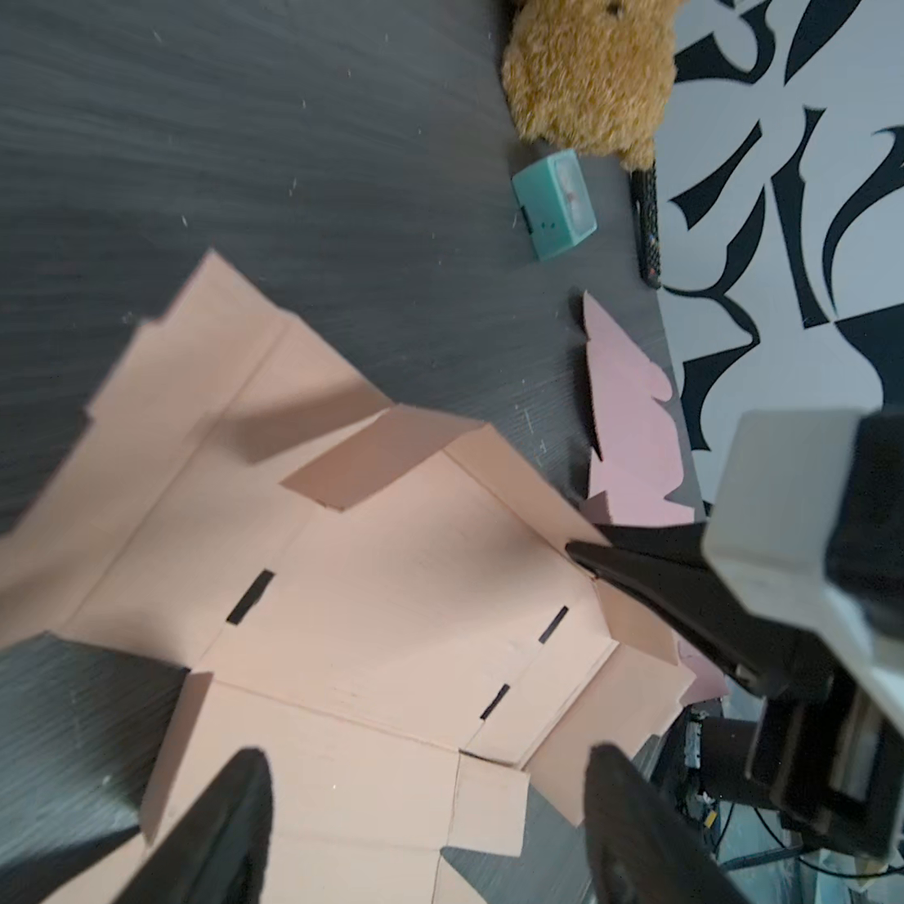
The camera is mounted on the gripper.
Moving the box at column 280, row 533 away from the photo's centre by pulling: which side is the puller on, right or left?
=> Left.
If someone blew on the box at column 280, row 533 from the side facing the middle of the photo, which way would it drift in the image, left or right?
=> Left.
In the camera's view, shifting the gripper which way, right or left, would widen the sideways gap to the teal cube clock?
=> Left.
